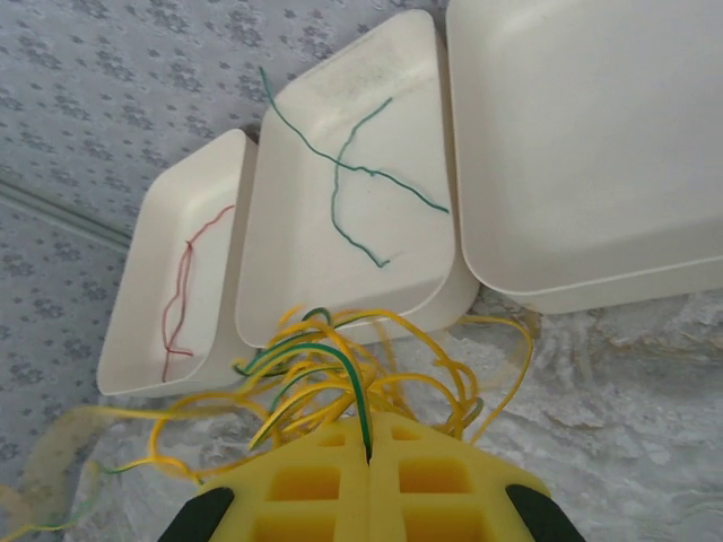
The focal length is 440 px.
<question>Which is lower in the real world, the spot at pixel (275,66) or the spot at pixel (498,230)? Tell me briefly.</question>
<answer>The spot at pixel (498,230) is lower.</answer>
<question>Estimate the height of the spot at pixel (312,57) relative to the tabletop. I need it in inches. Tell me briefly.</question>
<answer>It's 3.0 inches up.</answer>
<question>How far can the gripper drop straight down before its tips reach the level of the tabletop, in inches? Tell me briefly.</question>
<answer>I'd estimate 10.9 inches.</answer>
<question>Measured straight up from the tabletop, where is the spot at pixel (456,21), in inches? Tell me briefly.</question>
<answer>Its height is 2.4 inches.</answer>
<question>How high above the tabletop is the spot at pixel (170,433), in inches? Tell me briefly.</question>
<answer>It's 0.0 inches up.</answer>
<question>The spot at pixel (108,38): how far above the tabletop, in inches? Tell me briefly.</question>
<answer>It's 9.6 inches up.</answer>
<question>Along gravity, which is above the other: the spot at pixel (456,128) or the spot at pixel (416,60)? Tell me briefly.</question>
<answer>It's the spot at pixel (456,128).</answer>
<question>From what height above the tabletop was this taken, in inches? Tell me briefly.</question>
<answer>The camera is at 14.1 inches.</answer>
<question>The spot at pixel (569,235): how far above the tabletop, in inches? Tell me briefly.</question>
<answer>Its height is 0.0 inches.</answer>
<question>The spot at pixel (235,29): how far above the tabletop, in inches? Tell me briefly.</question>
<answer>It's 6.3 inches up.</answer>
